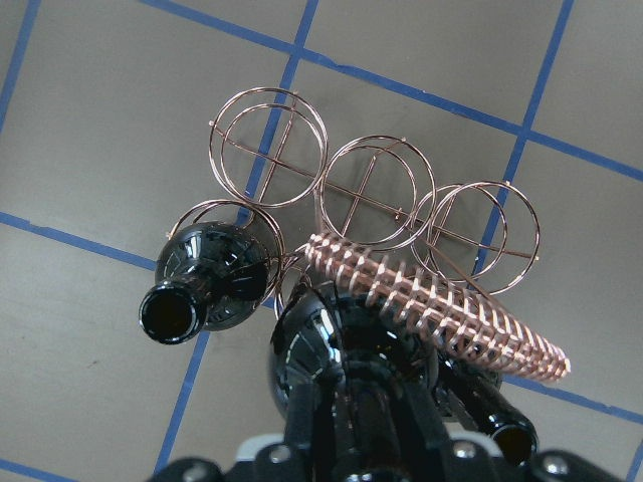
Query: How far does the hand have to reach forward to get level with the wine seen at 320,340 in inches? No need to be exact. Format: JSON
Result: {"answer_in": 1}
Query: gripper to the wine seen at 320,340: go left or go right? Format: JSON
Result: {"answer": "left"}
